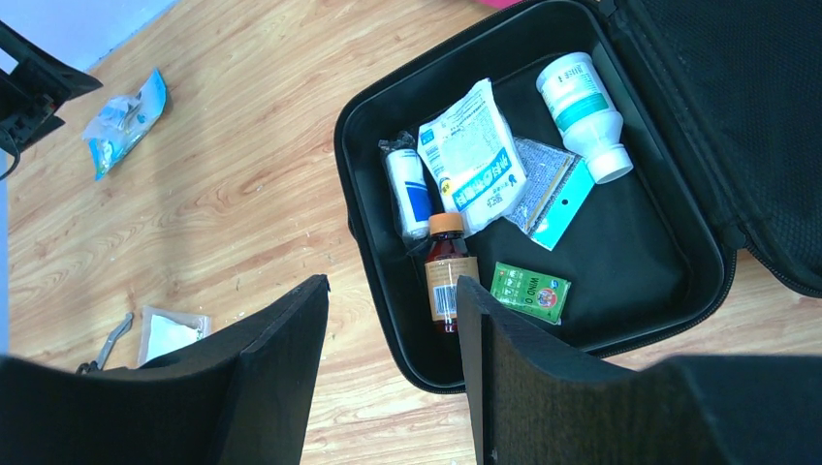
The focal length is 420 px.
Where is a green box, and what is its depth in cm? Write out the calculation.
Pixel: (532, 293)
Edges: (492, 284), (564, 303)
Size in pixels = √((564 - 492)² + (303 - 284)²) = 74 px
Actual size ≈ 5.7 cm
Distance = focal length × actual size / size in pixels = 420 × 5.7 / 74 = 32.4 cm
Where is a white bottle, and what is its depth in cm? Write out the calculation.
Pixel: (586, 116)
Edges: (557, 59), (616, 178)
Size in pixels = √((616 - 557)² + (178 - 59)²) = 133 px
Actual size ≈ 10.3 cm
Distance = focal length × actual size / size in pixels = 420 × 10.3 / 133 = 32.5 cm
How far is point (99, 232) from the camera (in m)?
0.632
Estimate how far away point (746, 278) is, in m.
0.297
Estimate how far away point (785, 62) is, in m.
0.259
